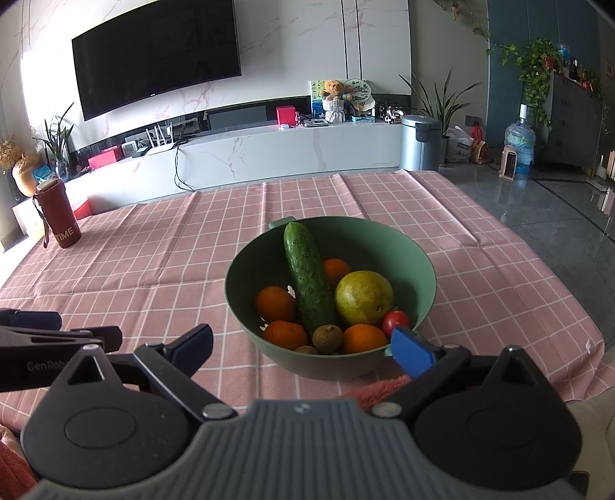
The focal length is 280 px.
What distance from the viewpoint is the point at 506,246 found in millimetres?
405

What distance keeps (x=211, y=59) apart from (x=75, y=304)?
172.6cm

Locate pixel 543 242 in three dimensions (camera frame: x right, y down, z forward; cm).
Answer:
(120.7, -8.1, 107.1)

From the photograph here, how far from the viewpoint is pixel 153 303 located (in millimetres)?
362

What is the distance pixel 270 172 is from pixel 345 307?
1.668 m

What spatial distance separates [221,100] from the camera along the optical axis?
1.710 meters

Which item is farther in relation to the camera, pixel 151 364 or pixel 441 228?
pixel 441 228

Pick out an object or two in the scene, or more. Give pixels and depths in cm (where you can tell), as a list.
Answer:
- water jug [519,144]
- white TV console [288,150]: 174.3 cm
- yellow-green pear [363,298]: 26.6 cm
- metal bin [421,142]: 144.5 cm
- red tomato [396,321]
- brown kiwi [327,339]: 24.5 cm

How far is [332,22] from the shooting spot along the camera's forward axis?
4.764 ft

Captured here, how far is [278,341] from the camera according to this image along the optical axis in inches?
10.16

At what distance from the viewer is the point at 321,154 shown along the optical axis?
178.6 cm

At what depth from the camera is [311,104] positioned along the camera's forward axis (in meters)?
1.796

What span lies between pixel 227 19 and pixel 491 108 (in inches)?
86.37

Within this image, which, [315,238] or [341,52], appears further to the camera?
[341,52]

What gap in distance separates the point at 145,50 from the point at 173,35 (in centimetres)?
21.2

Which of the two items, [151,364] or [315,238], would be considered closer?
[151,364]

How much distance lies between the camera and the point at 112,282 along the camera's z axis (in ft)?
1.321

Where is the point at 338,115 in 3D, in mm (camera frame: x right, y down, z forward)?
(238, -961, 1752)
